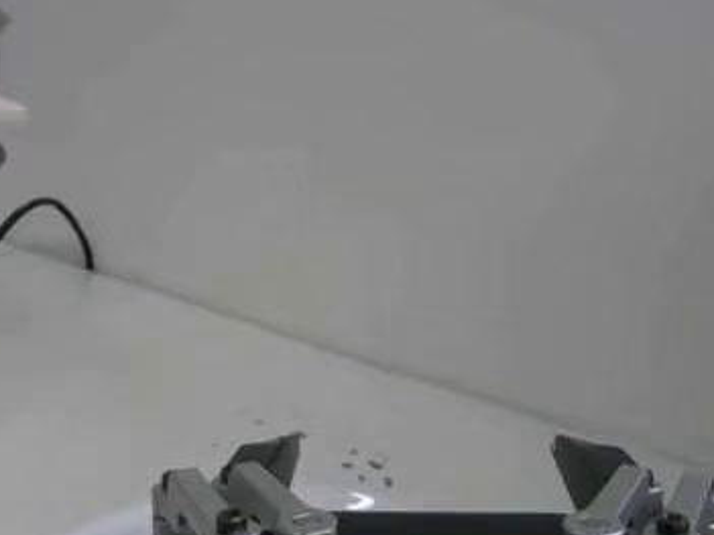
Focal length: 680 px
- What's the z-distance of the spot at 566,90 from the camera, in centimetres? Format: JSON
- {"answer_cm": 48.7}
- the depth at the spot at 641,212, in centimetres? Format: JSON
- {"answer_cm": 48.7}
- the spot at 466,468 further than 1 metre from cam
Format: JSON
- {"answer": false}
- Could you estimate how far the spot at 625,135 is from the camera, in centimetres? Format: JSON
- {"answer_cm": 48.0}
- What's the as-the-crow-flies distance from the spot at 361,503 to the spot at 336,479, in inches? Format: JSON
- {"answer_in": 1.0}
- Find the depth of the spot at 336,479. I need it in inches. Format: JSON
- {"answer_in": 16.1}
